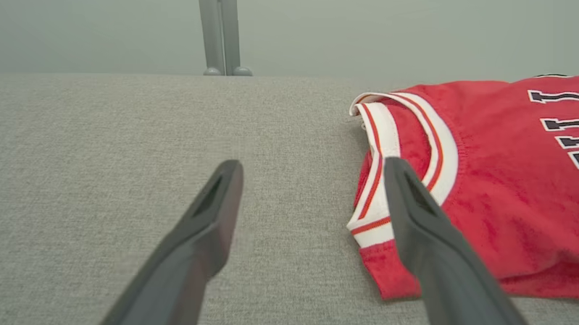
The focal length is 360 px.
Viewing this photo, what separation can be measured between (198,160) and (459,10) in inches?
25.03

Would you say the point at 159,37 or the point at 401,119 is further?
the point at 159,37

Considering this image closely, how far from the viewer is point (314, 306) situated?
7.77 inches

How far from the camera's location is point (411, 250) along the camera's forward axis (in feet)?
0.285

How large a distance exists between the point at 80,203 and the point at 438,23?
0.695m

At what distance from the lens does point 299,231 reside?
0.234m

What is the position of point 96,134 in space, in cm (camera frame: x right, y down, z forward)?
(-16.7, -2.4, 31.0)

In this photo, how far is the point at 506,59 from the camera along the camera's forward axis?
74.3 cm

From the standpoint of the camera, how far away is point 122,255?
0.713 feet

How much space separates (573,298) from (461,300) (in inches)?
7.86

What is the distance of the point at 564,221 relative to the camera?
0.659 ft

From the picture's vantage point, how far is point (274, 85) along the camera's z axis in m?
0.411

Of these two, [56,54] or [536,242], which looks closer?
[536,242]

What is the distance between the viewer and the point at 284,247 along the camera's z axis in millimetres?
225

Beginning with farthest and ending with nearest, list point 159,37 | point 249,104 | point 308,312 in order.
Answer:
point 159,37 → point 249,104 → point 308,312

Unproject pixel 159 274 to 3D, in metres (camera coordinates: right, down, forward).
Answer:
(-0.026, 0.022, 0.072)

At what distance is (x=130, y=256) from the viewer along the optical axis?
217mm

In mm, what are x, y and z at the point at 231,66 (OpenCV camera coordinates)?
(-120, -199, 730)

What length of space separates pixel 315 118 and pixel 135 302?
292 millimetres

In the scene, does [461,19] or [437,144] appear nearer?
[437,144]

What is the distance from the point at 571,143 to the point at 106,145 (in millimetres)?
341

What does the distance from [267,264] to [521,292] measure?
0.484 ft

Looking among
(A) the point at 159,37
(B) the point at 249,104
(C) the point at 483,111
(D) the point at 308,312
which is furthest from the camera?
(A) the point at 159,37
